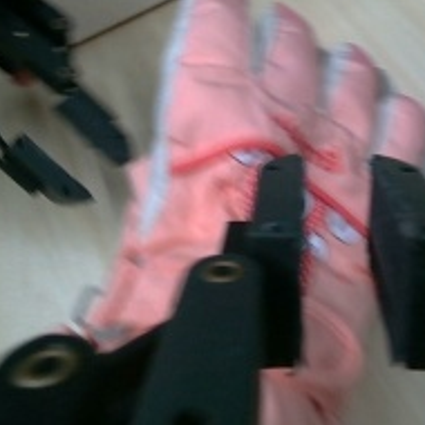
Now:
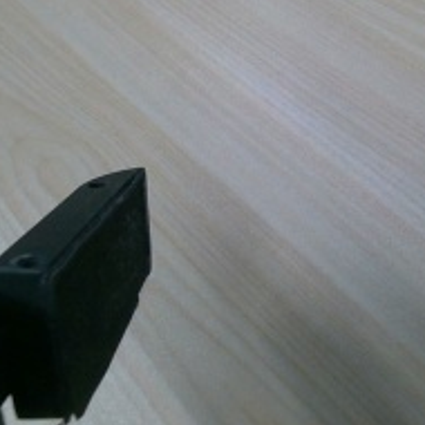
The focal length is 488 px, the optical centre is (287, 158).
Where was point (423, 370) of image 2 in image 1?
out of view
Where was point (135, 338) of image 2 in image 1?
out of view
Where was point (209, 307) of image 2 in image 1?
out of view
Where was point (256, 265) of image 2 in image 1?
out of view
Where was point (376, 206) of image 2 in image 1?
out of view
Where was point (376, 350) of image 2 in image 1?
out of view
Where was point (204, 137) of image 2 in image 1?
out of view
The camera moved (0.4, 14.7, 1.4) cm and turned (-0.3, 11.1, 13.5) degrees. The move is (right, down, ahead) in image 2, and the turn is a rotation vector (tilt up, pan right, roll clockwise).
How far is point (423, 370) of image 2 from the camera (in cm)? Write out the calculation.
Same point in image 1: out of view, so can't triangulate
Estimated depth ≈ 12.3 cm
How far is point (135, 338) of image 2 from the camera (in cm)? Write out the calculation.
Same point in image 1: out of view, so can't triangulate
Estimated depth ≈ 13.2 cm
